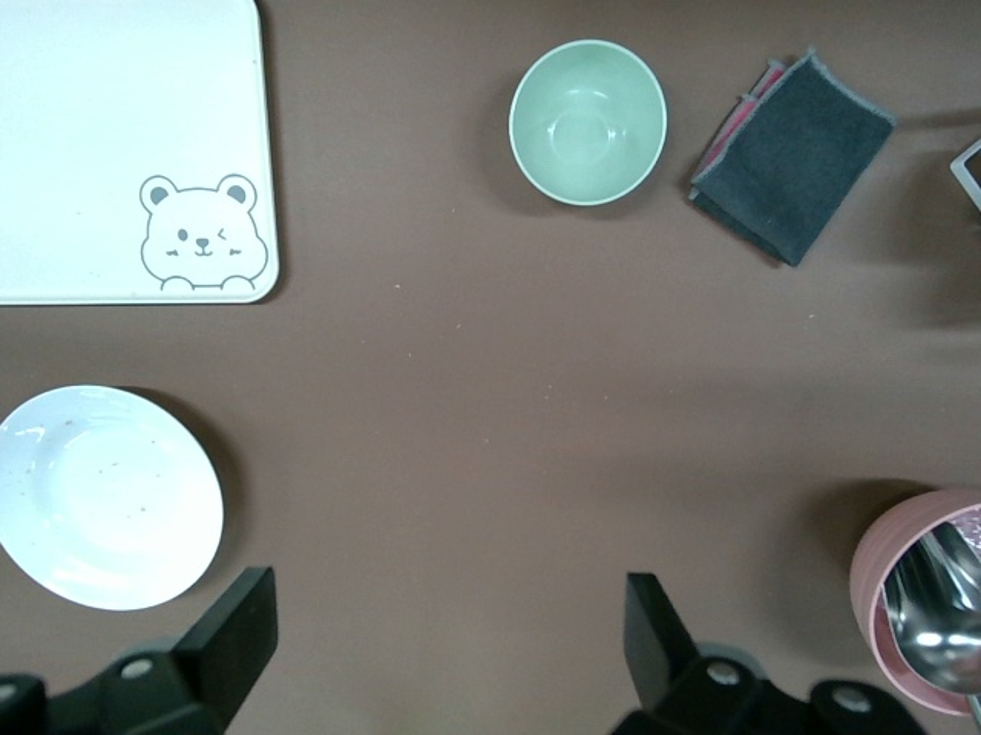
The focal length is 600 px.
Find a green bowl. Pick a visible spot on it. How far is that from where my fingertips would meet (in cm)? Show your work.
Where the fingertips would meet: pixel (455, 585), depth: about 16.4 cm
Green bowl: pixel (587, 129), depth: about 49.3 cm
Ahead = object depth - fingertip depth = 49.3 - 16.4 = 32.9 cm
Right of the fingertips: about 8.9 cm
Down from the fingertips: about -26.1 cm
Distance = sqrt(ahead^2 + right^2 + down^2) = sqrt(32.9^2 + 8.9^2 + (-26.1)^2) = 42.9 cm
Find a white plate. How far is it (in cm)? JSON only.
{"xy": [111, 496], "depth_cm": 57.7}
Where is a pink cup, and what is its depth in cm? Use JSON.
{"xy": [897, 529], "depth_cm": 49.7}
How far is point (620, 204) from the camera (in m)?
0.51
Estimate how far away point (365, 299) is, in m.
0.54
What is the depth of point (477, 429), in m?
0.56
